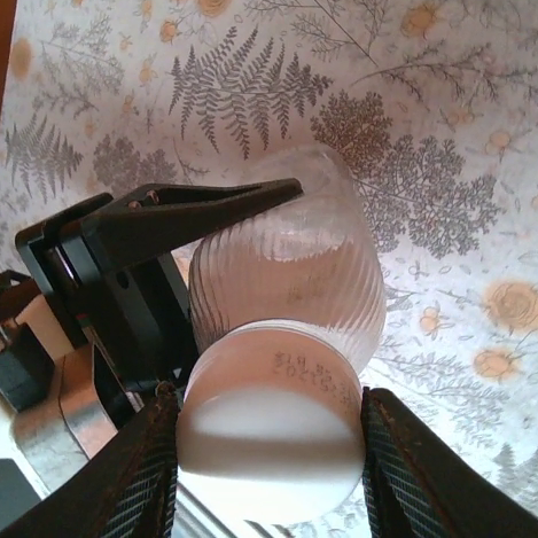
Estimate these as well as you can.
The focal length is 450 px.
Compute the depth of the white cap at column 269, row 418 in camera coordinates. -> approximately 0.085 m
